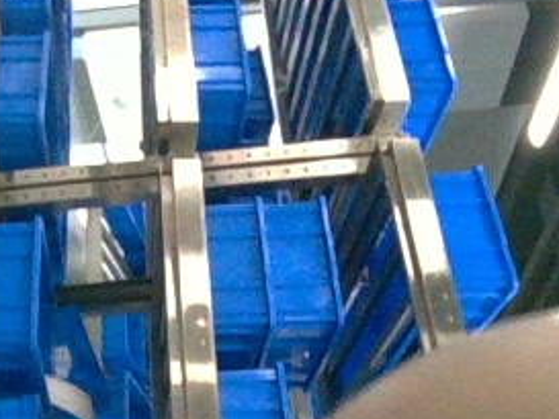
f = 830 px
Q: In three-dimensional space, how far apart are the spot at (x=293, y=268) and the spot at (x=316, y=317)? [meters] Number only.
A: 0.14
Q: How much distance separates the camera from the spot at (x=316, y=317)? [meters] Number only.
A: 1.87
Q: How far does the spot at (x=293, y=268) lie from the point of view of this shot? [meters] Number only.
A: 1.95
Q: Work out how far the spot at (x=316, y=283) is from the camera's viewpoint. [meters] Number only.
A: 1.93
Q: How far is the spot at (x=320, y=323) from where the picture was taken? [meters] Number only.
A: 1.88
